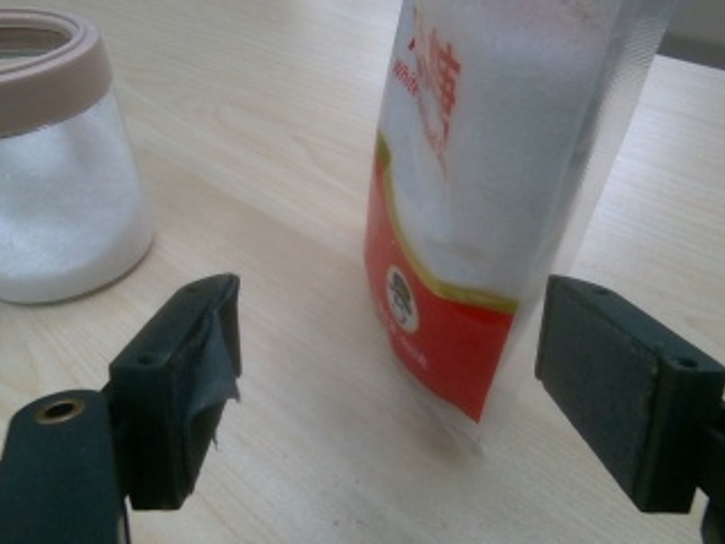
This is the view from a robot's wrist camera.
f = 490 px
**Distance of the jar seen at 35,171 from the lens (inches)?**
6.5 inches

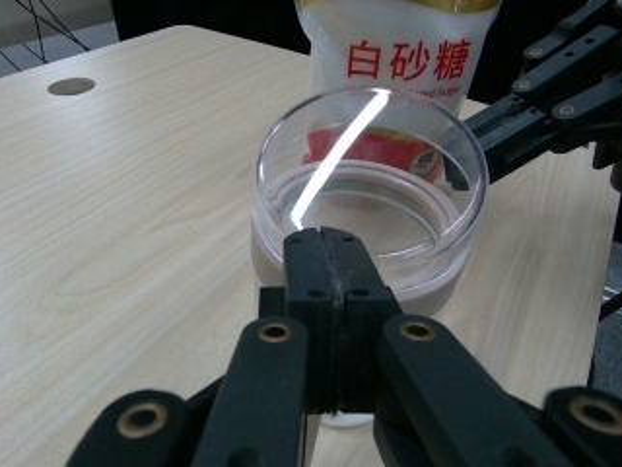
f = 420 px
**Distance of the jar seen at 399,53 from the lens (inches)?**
9.6 inches

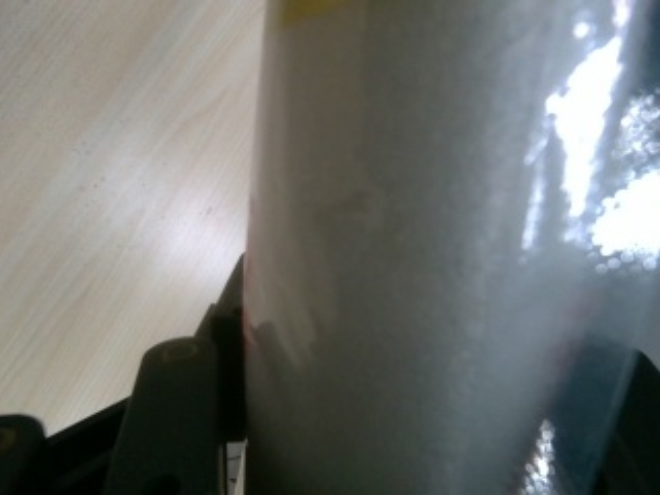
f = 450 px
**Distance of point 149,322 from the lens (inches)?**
13.6 inches

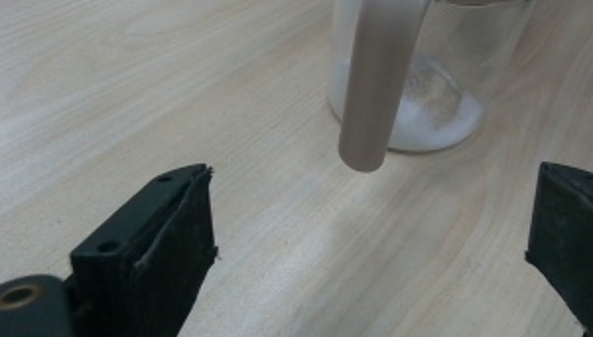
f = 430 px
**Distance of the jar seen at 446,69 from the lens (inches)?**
6.2 inches

